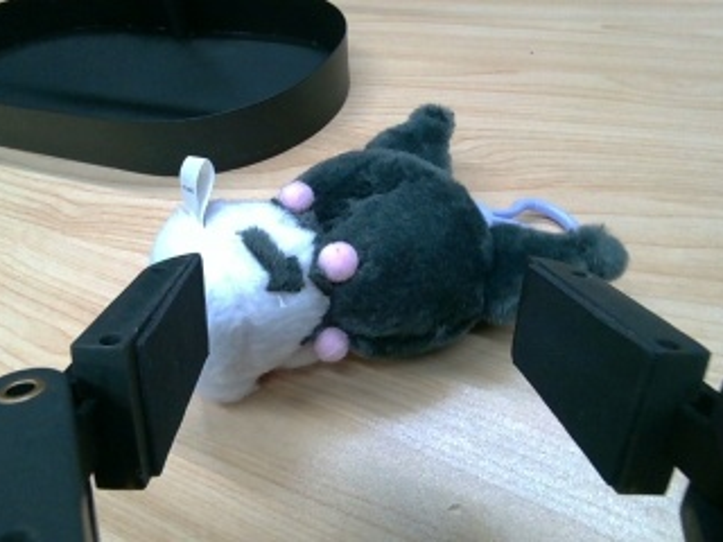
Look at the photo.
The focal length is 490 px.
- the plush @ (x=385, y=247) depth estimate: 5.2 inches.
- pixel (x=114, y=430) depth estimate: 2.6 inches.
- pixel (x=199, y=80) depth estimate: 11.6 inches.
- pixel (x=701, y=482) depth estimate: 2.6 inches.
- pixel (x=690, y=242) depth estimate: 7.3 inches.
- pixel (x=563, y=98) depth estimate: 10.0 inches.
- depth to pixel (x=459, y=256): 5.5 inches.
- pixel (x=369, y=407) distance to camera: 5.8 inches.
